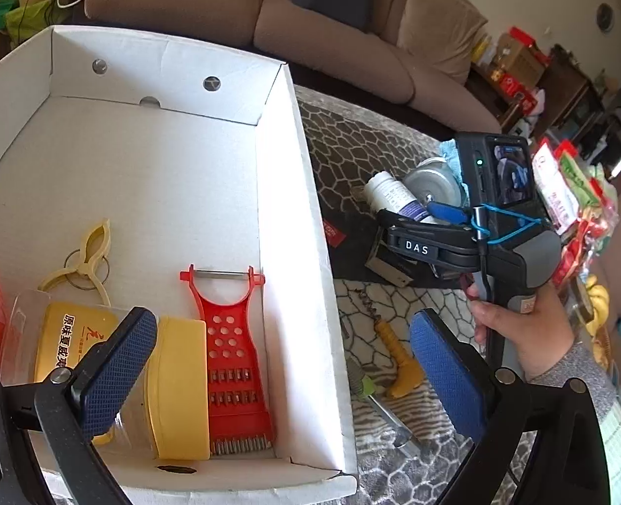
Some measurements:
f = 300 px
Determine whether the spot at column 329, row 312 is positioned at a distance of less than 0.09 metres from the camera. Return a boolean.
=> False
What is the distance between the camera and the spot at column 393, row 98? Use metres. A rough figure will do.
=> About 1.03 metres.
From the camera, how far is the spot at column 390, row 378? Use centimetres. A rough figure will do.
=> About 28 centimetres.
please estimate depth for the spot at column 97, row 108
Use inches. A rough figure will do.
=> About 11 inches.
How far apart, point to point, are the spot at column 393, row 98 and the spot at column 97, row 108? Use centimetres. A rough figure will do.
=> About 103 centimetres.
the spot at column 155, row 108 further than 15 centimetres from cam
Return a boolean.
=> True
